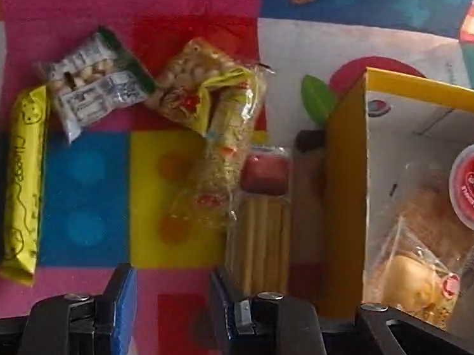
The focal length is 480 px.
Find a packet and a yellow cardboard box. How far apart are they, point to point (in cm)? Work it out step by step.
Packet: pixel (99, 79), depth ~ 33.0 cm
Yellow cardboard box: pixel (395, 119), depth ~ 31.2 cm
Gap in the image plane ~ 21.3 cm
Depth gap = 33.0 - 31.2 = 1.8 cm
Distance = sqrt(gap in the image plane**2 + depth gap**2) = sqrt(21.3**2 + 1.8**2) = 21.4 cm
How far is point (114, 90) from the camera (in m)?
0.327
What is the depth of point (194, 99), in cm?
31.4
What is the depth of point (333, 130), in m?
0.330
